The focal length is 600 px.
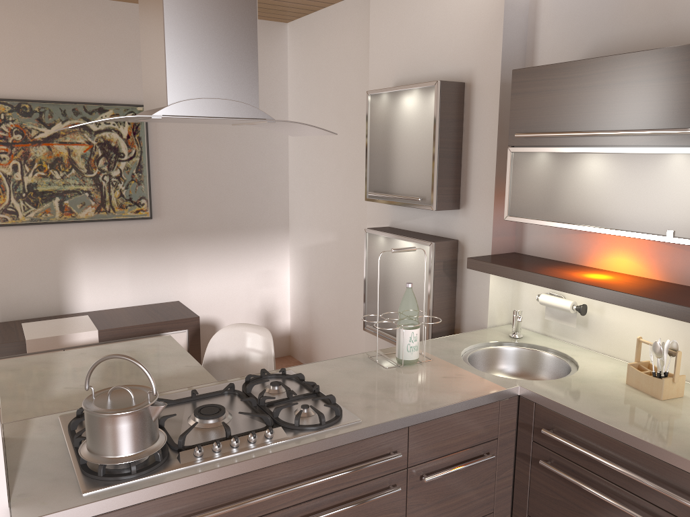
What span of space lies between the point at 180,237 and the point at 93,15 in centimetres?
159

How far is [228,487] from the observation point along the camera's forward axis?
159 cm

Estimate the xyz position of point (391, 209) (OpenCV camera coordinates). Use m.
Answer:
(0.27, -0.28, 3.41)

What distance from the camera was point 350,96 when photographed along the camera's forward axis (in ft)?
13.0

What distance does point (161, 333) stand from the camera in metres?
3.97

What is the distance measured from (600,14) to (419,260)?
4.31 ft

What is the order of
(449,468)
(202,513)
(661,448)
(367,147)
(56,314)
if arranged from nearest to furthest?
(202,513) < (661,448) < (449,468) < (367,147) < (56,314)

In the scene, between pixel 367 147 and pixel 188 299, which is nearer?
pixel 367 147

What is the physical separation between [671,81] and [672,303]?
2.26 feet

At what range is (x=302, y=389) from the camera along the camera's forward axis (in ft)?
6.77

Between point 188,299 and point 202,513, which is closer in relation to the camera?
point 202,513

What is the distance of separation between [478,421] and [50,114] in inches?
132

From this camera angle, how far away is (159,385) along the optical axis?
2.49 metres

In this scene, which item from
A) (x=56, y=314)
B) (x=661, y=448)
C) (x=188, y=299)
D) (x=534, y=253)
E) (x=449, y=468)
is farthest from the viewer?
(x=188, y=299)

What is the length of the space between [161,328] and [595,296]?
280 centimetres

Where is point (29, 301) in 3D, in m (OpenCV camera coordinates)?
(-2.11, 0.29, 4.00)

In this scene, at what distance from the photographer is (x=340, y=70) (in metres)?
4.03

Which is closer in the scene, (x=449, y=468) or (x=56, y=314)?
(x=449, y=468)

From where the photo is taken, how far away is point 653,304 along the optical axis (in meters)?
1.95

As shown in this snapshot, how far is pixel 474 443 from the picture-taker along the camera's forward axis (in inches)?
81.0

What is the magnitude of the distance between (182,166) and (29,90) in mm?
1077

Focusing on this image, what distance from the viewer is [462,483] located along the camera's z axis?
6.74 ft

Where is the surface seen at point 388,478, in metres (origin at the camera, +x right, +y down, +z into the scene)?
(0.14, 0.69, 1.87)
